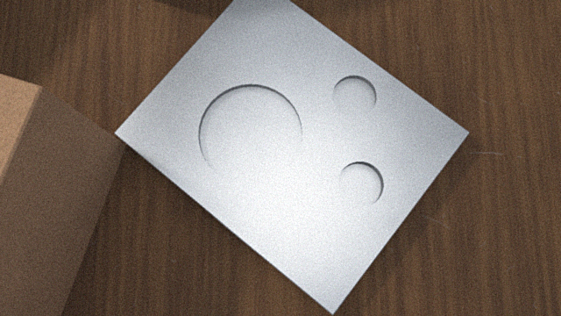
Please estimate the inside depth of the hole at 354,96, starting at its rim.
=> 0.5 cm
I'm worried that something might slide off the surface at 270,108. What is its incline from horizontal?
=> 0°
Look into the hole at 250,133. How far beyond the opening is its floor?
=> 0.4 cm
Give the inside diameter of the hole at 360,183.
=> 2.3 cm
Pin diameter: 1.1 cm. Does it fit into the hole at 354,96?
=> yes
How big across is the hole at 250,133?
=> 5.4 cm
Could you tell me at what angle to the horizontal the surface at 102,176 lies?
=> 90°
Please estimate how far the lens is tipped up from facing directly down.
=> 11°
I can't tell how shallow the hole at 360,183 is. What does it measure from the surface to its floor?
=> 0.7 cm
